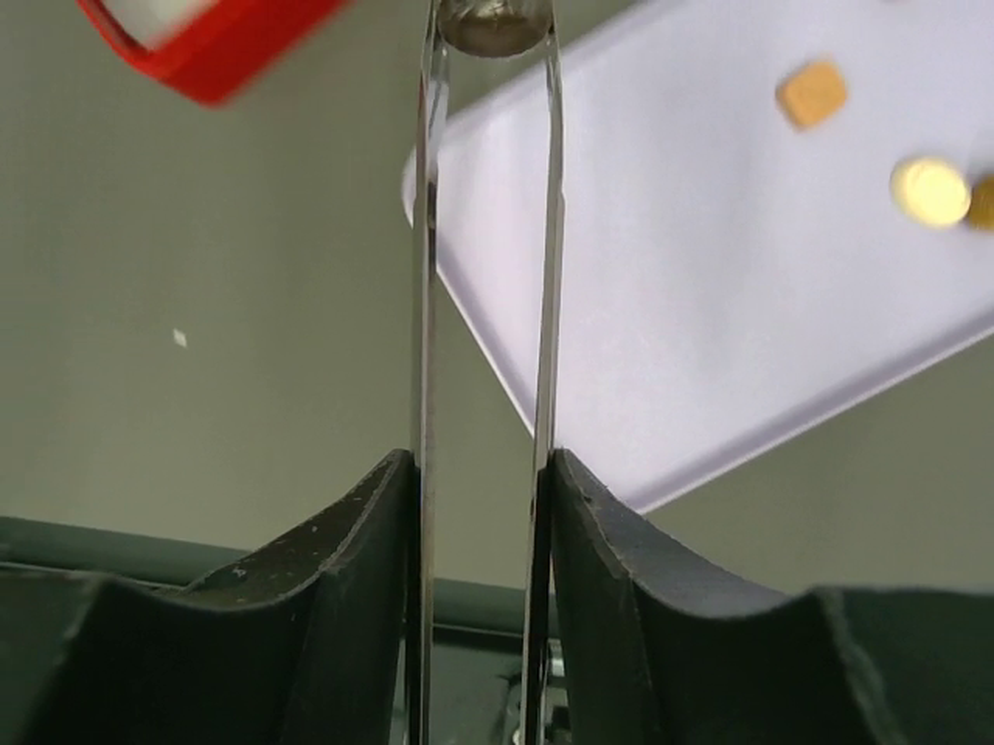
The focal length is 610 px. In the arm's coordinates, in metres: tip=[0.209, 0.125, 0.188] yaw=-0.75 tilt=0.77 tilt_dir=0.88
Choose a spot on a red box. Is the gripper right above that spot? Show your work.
Red box: at (204, 53)
Where the gripper would land: (503, 381)
Offset right in the picture ≈ -0.133 m
Offset up in the picture ≈ 0.148 m
Picture right, in the arm's axes = (cos(yaw), sin(yaw)) = (cos(-0.75), sin(-0.75)) = (0.732, -0.682)
Picture up, in the arm's axes = (-sin(yaw), cos(yaw)) = (0.682, 0.732)
Move = offset right × picture right + offset up × picture up = -0.133 × (0.732, -0.682) + 0.148 × (0.682, 0.732) = (0.004, 0.199) m
Goal = tip + move = (0.209, 0.125) + (0.004, 0.199) = (0.213, 0.324) m
Distance to move = √(0.004² + 0.199²) = 0.199 m
Lined up (within 0.02 m)? 0.199 ≥ 0.02, so no
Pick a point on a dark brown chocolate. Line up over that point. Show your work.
Dark brown chocolate: at (490, 24)
Where the gripper would land: (503, 381)
Offset right in the picture ≈ -0.001 m
Offset up in the picture ≈ 0.122 m
Picture right, in the arm's axes = (cos(yaw), sin(yaw)) = (cos(-0.75), sin(-0.75)) = (0.732, -0.682)
Picture up, in the arm's axes = (-sin(yaw), cos(yaw)) = (0.682, 0.732)
Move = offset right × picture right + offset up × picture up = -0.001 × (0.732, -0.682) + 0.122 × (0.682, 0.732) = (0.082, 0.090) m
Goal = tip + move = (0.209, 0.125) + (0.082, 0.090) = (0.291, 0.215) m
Distance to move = √(0.082² + 0.090²) = 0.122 m
Already lined up (within 0.02 m)? 0.122 ≥ 0.02, so no
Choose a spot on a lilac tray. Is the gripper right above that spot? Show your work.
Lilac tray: at (699, 280)
Where the gripper would land: (503, 381)
Offset right in the picture ≈ 0.100 m
Offset up in the picture ≈ 0.054 m
Picture right, in the arm's axes = (cos(yaw), sin(yaw)) = (cos(-0.75), sin(-0.75)) = (0.732, -0.682)
Picture up, in the arm's axes = (-sin(yaw), cos(yaw)) = (0.682, 0.732)
Move = offset right × picture right + offset up × picture up = 0.100 × (0.732, -0.682) + 0.054 × (0.682, 0.732) = (0.110, -0.029) m
Goal = tip + move = (0.209, 0.125) + (0.110, -0.029) = (0.319, 0.096) m
Distance to move = √(0.110² + (-0.029)²) = 0.114 m
Lined up (within 0.02 m)? 0.114 ≥ 0.02, so no
